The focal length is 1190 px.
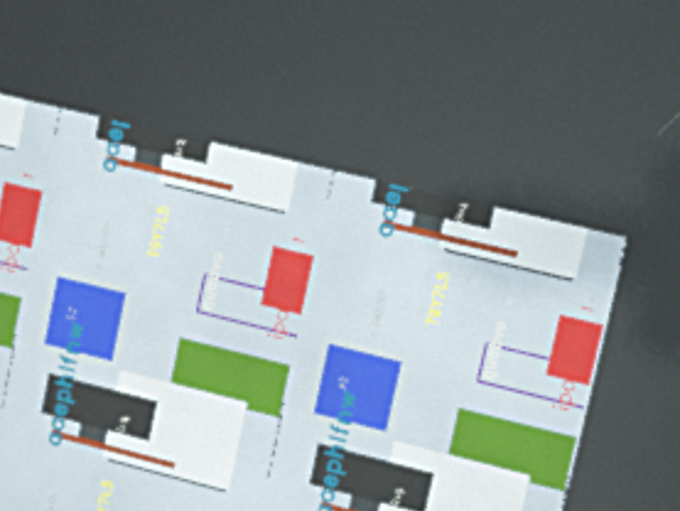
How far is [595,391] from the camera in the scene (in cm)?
37.7

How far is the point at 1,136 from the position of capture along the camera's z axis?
405 millimetres

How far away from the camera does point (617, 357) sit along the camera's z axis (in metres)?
0.375

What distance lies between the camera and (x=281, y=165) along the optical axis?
0.389 m

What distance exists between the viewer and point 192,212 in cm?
39.6

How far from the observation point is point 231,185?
0.392 m

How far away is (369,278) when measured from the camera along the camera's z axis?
0.387m

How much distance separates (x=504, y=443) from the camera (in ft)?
1.258

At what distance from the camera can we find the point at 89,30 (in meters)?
0.397
